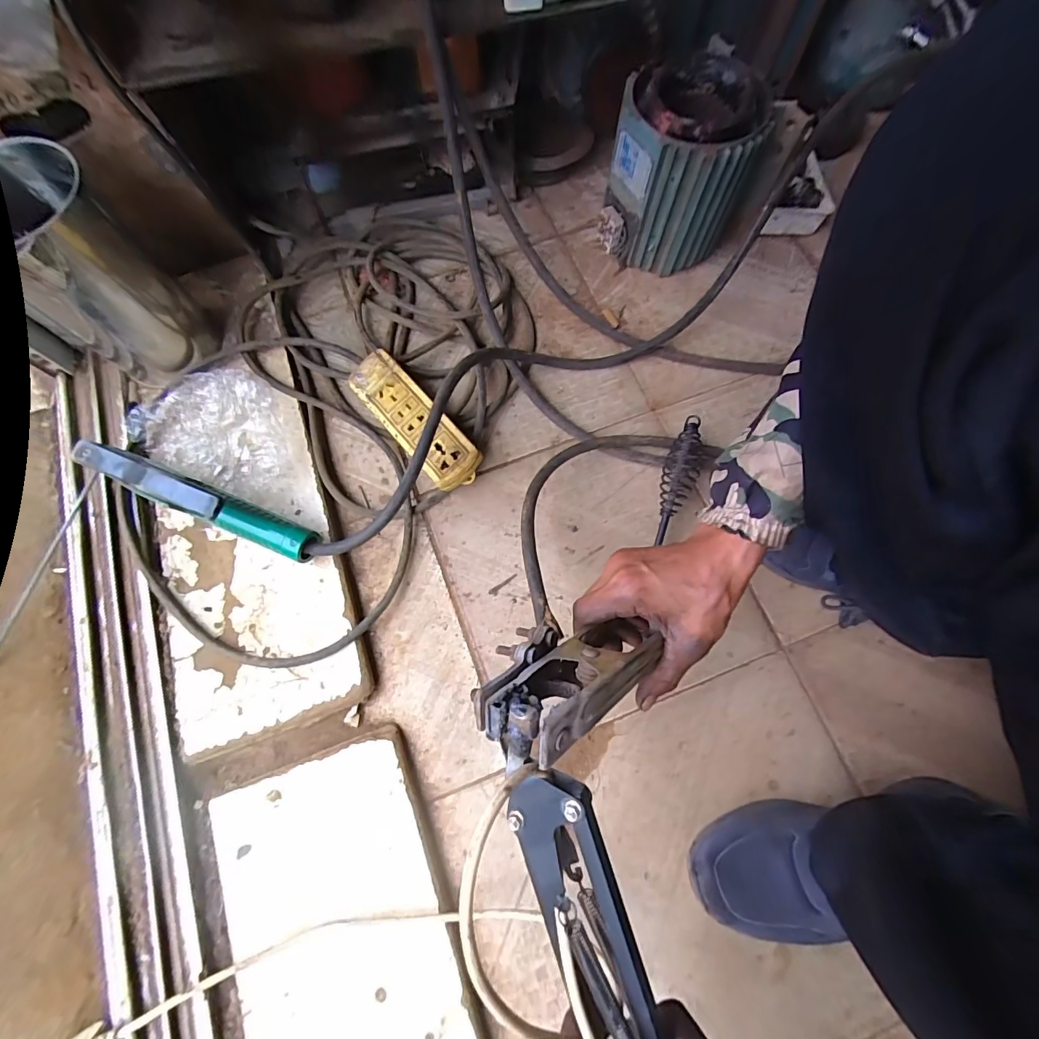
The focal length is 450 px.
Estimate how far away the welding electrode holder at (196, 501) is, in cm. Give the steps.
Edges: (74, 448), (306, 548)
Physical span ~ 25.9 cm
Span in the image = sqrt((306 - 74)**2 + (548 - 448)**2) = 253 px
Distance from the camera = focal length * physical span / span in the image = 450 * 25.9 / 253 = 46.1 cm
